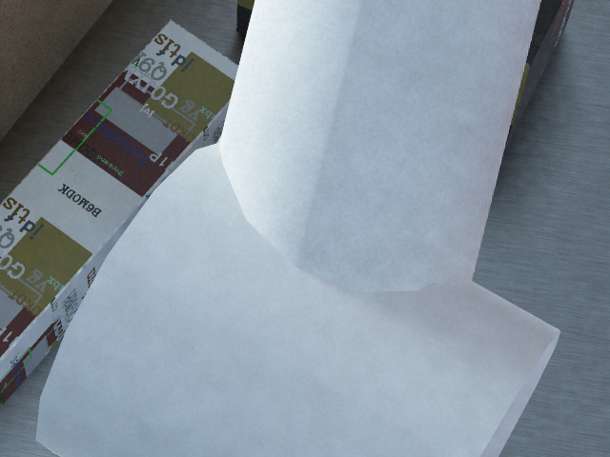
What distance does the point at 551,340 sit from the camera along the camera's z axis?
40.3 cm

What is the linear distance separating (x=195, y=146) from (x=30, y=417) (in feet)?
0.417

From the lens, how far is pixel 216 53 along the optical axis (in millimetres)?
796

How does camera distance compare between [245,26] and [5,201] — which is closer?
[5,201]

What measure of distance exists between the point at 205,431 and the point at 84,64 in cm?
46.8

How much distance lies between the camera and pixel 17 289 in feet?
2.455

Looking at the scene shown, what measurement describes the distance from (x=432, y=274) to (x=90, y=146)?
1.289ft

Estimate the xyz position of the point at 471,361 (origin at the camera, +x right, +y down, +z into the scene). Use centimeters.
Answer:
(3.3, 2.7, 38.8)

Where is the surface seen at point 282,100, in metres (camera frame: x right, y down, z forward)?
(-0.005, -0.026, 0.400)

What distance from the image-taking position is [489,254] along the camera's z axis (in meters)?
0.807

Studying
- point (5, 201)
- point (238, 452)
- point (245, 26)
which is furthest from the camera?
point (245, 26)

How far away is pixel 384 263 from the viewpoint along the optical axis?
0.395 m

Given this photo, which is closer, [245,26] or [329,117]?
[329,117]

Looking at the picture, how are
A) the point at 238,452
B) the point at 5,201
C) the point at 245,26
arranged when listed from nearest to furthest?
the point at 238,452
the point at 5,201
the point at 245,26

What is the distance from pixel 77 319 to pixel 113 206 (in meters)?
0.374

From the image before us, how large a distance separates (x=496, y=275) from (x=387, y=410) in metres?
0.427

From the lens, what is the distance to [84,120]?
78.1 cm

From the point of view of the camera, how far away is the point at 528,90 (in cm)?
81.0

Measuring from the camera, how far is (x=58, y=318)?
76.4 centimetres

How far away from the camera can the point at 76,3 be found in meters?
0.815

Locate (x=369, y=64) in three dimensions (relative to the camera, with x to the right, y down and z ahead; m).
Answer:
(0.013, -0.033, 0.394)

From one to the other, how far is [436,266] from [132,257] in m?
0.063
